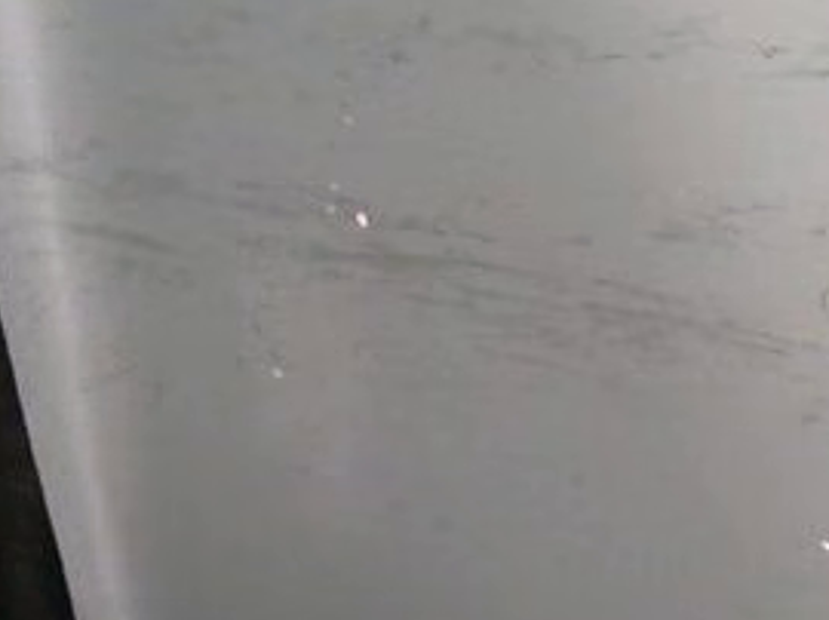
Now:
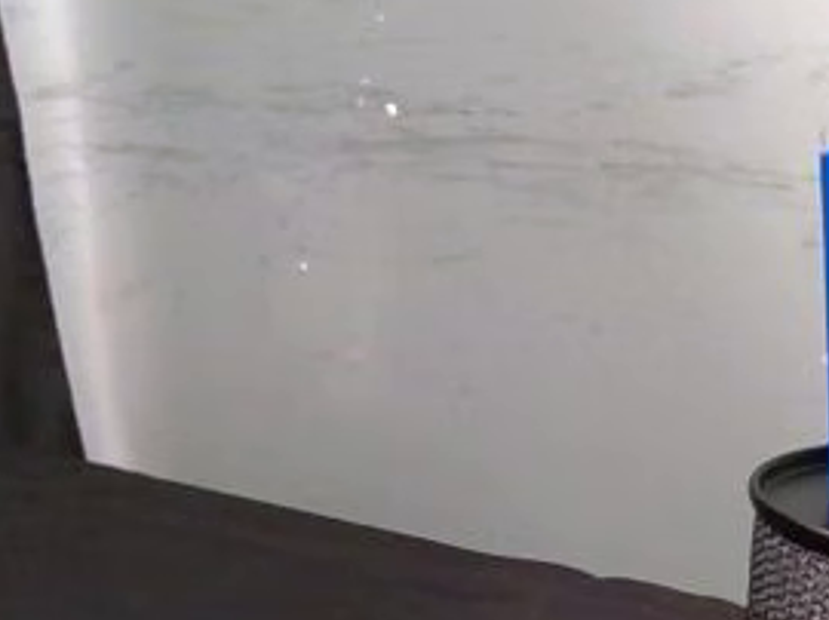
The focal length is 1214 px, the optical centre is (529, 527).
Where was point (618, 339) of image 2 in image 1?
[601, 491]
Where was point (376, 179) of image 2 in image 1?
[347, 292]
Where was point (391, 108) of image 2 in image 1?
[361, 219]
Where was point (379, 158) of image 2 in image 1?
[350, 270]
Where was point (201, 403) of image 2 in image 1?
[182, 498]
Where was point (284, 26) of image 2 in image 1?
[250, 119]
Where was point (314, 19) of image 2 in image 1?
[281, 116]
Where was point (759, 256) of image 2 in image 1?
[753, 424]
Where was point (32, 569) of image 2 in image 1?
out of view
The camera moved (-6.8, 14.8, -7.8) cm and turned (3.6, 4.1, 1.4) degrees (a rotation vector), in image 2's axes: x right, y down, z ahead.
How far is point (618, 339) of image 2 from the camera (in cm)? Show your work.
In image 1: (601, 491)
Lens distortion: small
Corrected for the turn = (601, 491) rotated by (-3.6, -4.1, -1.4) degrees = (514, 567)
Parallax in y = 567 - 339 = 228 px
Pixels from centre = 567 - 527 = 40 px
Depth = (focal length * move down - pixels from centre * move ahead) / parallax = (1214 * 14.8 - 40 * (-7.8)) / 228 = (17967.2 - (-312)) / 228 = 18279.2 / 228 = 80.2 cm
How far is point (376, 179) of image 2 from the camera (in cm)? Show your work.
In image 1: (347, 292)
Lens distortion: small
Corrected for the turn = (347, 292) rotated by (-3.6, -4.1, -1.4) degrees = (255, 373)
Parallax in y = 373 - 179 = 194 px
Pixels from centre = 373 - 527 = -154 px
Depth = (focal length * move down - pixels from centre * move ahead) / parallax = (1214 * 14.8 - (-154) * (-7.8)) / 194 = (17967.2 - 1201.2) / 194 = 16766 / 194 = 86.4 cm
